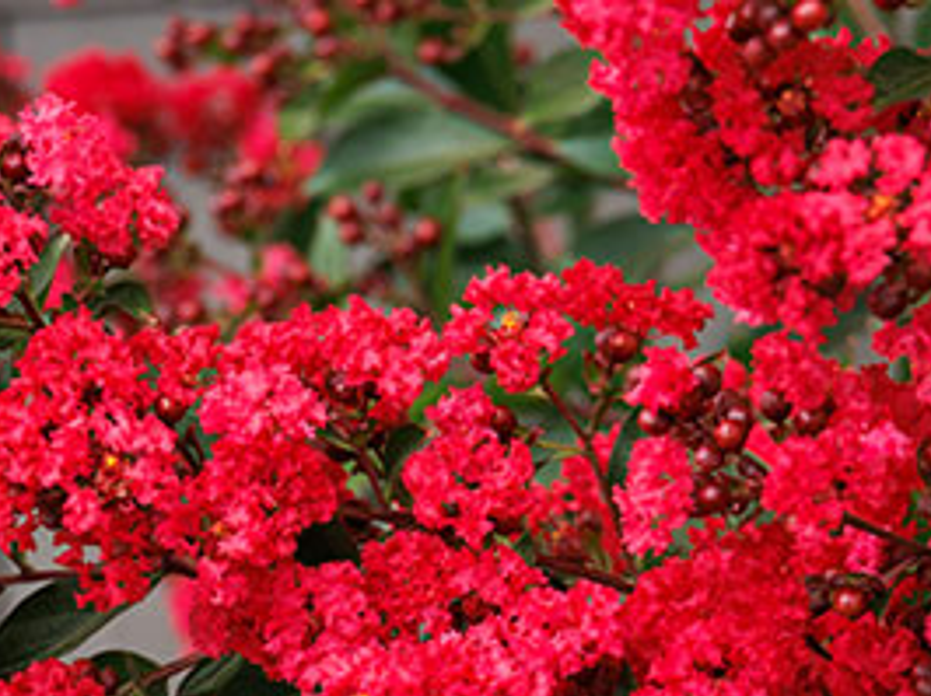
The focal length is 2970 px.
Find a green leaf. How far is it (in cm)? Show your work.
Location: (404, 152)
Edge pixels: (316, 169), (502, 138)
Size in the image = √((502 - 316)² + (169 - 138)²) = 189 px
True size ≈ 6.0 cm
Distance = focal length · true size / size in the image = 2970 · 6.0 / 189 = 94.3 cm
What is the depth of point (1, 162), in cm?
65.0
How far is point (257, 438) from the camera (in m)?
0.615
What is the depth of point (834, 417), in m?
0.607
